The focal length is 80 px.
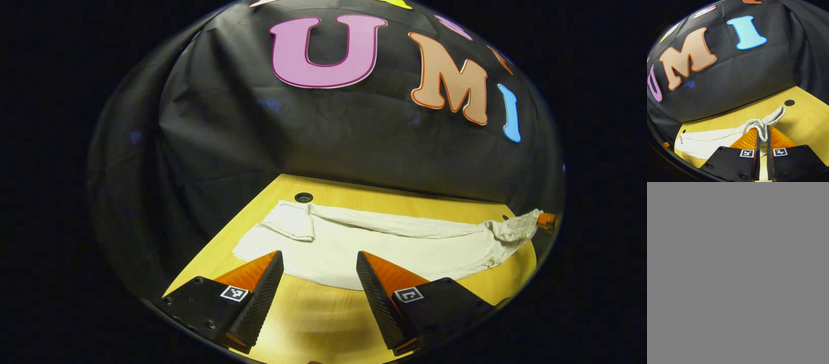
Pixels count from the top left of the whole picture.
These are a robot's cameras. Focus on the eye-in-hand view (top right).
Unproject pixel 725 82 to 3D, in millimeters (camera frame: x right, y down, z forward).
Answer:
(-68, -49, 428)

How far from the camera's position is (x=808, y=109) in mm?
251

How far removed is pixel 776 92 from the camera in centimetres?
46.6

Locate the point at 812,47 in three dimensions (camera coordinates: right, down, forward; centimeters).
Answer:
(47.7, -36.9, 30.1)

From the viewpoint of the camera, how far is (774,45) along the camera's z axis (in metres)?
0.340

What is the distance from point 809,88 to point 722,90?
0.619 meters

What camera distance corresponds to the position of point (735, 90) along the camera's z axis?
17.60 inches

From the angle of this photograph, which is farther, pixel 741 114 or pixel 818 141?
pixel 741 114

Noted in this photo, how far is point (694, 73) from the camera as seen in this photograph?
0.397 m

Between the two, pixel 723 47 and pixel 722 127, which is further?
pixel 722 127

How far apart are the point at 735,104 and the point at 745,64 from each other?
0.273 meters

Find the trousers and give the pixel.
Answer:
(762, 125)

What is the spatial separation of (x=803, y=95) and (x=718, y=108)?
0.538m

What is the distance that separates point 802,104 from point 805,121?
113 mm

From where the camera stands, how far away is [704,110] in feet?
1.675

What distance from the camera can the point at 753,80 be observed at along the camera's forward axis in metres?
0.421

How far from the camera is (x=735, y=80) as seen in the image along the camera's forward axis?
0.422 meters

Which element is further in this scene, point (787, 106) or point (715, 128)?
point (715, 128)
